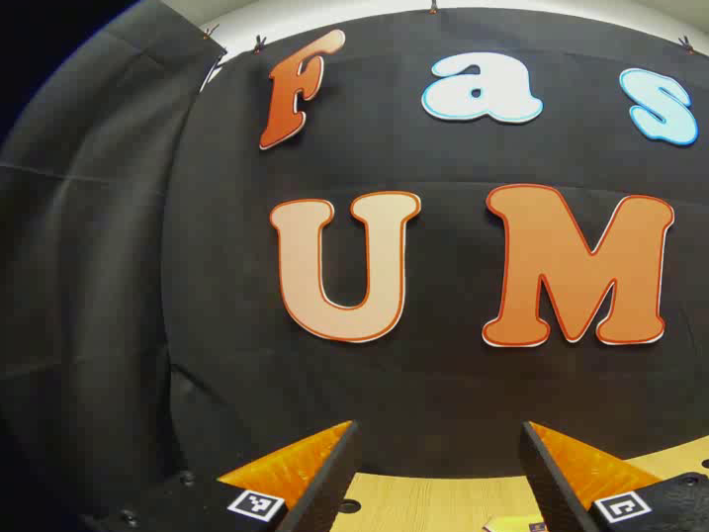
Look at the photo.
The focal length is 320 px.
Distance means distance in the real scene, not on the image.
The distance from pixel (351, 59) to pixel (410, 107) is 26.4 centimetres.
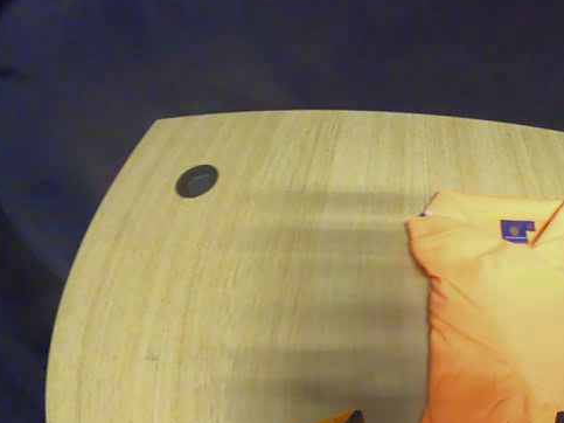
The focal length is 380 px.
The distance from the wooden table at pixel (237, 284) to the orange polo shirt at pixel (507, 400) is 28.3 centimetres.
